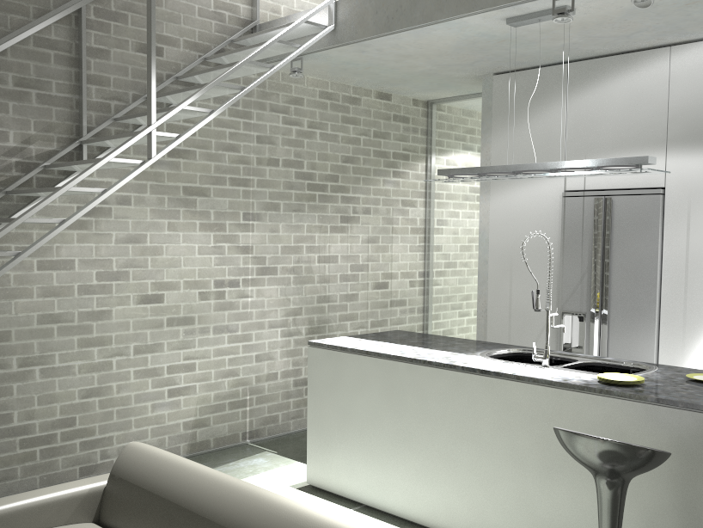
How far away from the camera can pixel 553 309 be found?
5.88m

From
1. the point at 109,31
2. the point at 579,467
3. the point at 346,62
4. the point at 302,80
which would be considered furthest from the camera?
the point at 302,80

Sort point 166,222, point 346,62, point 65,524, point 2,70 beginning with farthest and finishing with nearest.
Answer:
point 346,62, point 166,222, point 2,70, point 65,524

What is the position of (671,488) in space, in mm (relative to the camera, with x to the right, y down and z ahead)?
(1410, 987, 3355)

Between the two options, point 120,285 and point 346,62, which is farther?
point 346,62

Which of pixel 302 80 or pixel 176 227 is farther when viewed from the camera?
pixel 302 80

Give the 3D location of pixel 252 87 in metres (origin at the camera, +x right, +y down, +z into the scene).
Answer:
(-0.63, -1.12, 4.85)

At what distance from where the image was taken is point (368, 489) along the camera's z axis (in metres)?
4.66

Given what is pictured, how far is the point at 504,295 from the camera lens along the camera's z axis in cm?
618

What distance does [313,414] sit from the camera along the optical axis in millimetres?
5001

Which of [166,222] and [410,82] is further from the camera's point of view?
[410,82]

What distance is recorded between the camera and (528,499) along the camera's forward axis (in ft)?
12.7

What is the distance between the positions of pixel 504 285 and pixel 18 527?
4.11 meters

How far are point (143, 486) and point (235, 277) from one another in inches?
112

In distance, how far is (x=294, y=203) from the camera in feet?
20.8

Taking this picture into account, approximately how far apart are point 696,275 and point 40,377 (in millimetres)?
4360

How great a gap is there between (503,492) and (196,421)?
8.66 feet

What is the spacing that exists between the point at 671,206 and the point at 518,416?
7.26ft

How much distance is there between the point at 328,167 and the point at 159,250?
181cm

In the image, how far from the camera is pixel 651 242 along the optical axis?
529cm

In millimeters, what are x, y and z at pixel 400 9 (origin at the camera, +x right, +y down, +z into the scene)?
(311, -1634, 4934)

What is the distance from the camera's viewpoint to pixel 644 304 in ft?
17.5

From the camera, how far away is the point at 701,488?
3265 mm
